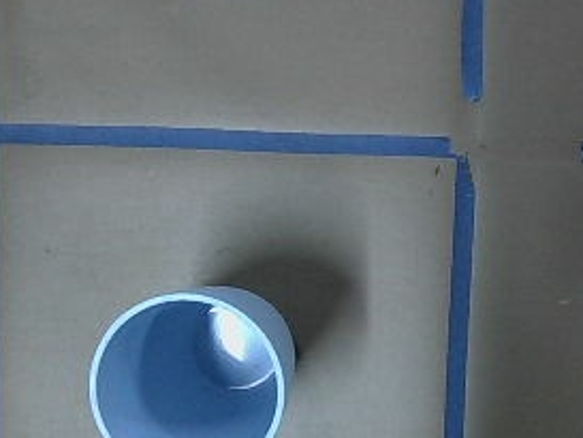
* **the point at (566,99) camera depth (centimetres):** 47.1
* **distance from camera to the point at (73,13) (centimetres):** 50.4
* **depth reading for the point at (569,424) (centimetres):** 48.1
